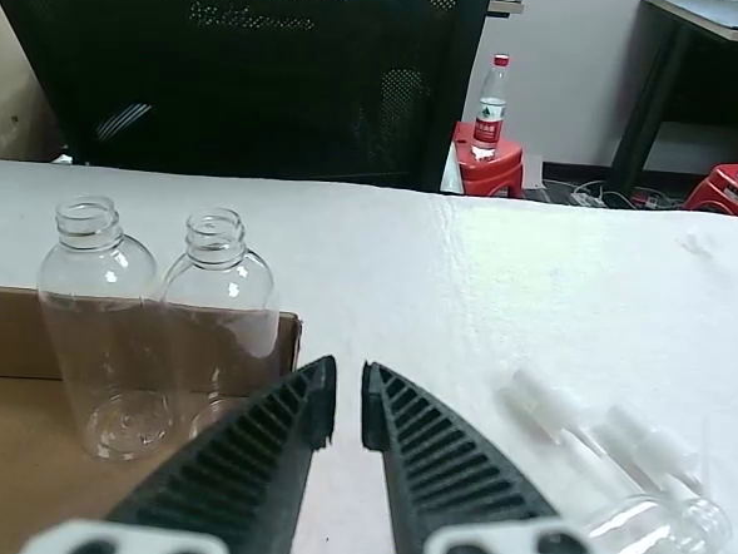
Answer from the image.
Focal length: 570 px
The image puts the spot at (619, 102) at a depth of 191 centimeters.
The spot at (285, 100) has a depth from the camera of 66 centimeters.
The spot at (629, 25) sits 177 centimeters from the camera.
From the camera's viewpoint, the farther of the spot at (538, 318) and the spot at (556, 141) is the spot at (556, 141).
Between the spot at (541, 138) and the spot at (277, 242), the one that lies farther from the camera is the spot at (541, 138).
